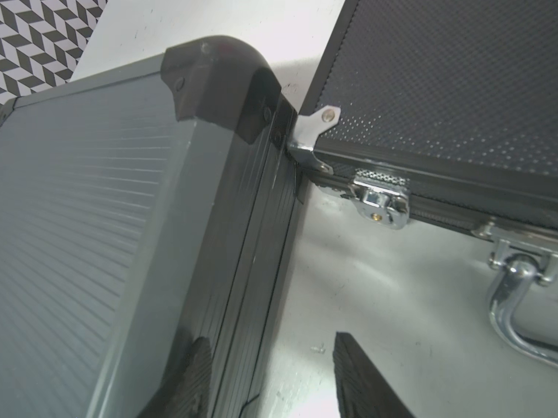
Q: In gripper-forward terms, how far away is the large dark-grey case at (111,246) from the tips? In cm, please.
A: Roughly 2.3 cm
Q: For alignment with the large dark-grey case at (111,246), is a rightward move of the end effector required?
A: No
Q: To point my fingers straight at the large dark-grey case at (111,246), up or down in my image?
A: Up
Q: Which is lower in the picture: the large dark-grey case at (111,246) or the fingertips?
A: The fingertips
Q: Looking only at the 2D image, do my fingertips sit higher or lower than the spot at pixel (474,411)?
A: Higher
